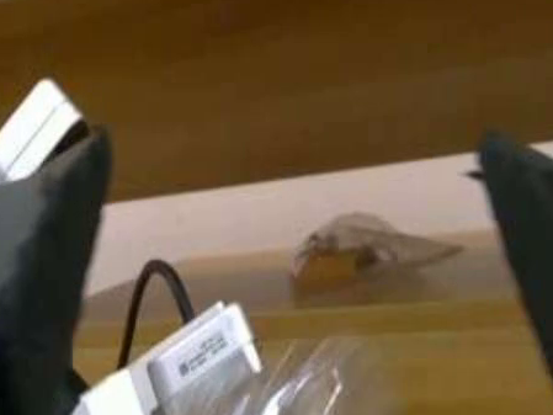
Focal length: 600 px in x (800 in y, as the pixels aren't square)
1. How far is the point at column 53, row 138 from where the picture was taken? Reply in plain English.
From the lens, the point at column 53, row 138 is about 24.4 centimeters away.
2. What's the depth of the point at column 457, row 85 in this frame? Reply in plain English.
The scene depth at the point at column 457, row 85 is 64.3 centimeters.
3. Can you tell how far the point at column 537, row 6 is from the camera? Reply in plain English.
Looking through the camera, the point at column 537, row 6 is about 61.6 centimeters away.
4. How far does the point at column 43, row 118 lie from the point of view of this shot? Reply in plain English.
In this image, the depth of the point at column 43, row 118 is roughly 24.6 centimeters.
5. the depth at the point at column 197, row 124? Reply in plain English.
The camera is separated from the point at column 197, row 124 by 72.5 centimeters.
